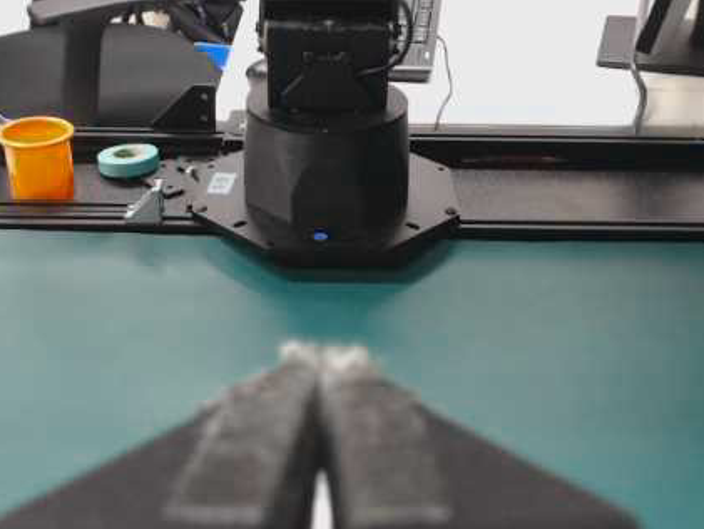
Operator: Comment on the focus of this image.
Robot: The gripper fingers in the foreground are blurry, while the robot base and the items near it are noticeably sharper.
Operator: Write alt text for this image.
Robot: A gripper's view across an empty teal tabletop toward a black robot base, with an orange cup and a roll of tape off to the left.
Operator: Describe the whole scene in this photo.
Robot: A teal work surface stretches out in front of a pair of dark gripper fingers, with a black robot base mounted on a plate at its far edge. An orange cup and a roll of light teal tape sit on the black ledge to the left of the base. Behind it are a white desk with part of a keyboard and a dark chair.
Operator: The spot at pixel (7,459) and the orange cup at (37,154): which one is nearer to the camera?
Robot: spot at pixel (7,459)
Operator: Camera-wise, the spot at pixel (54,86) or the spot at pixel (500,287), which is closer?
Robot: spot at pixel (500,287)
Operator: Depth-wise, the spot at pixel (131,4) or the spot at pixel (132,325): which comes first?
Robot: spot at pixel (132,325)
